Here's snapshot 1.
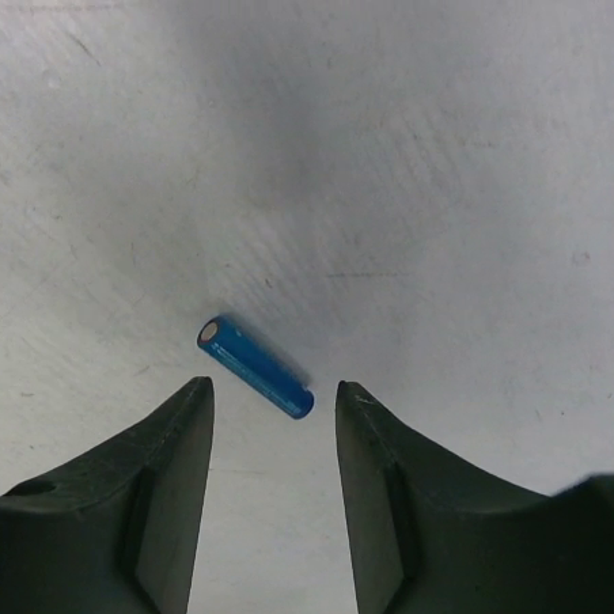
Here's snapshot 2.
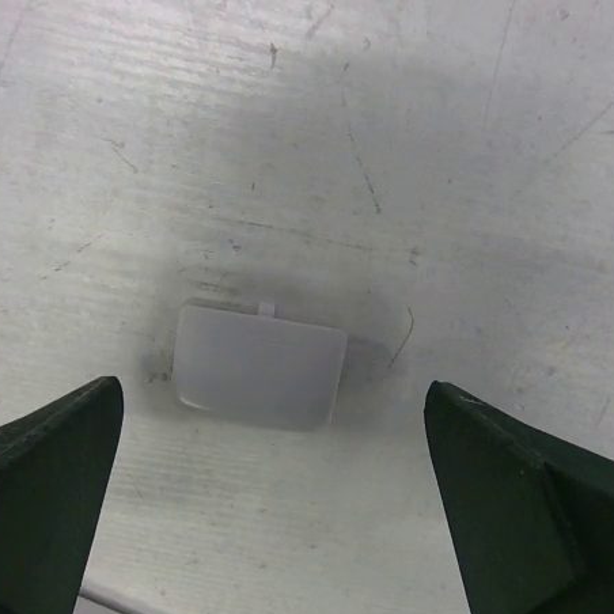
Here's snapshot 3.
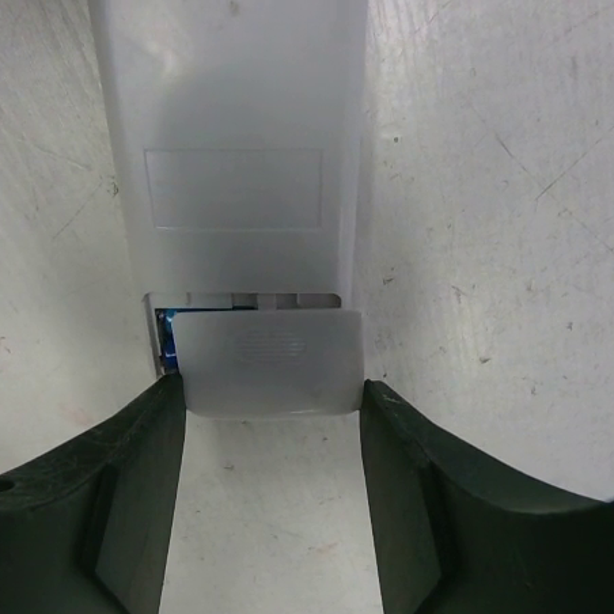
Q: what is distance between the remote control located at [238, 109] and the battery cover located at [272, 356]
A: 0.060 m
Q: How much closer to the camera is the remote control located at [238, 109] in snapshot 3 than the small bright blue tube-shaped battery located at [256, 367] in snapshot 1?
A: 0.043 m
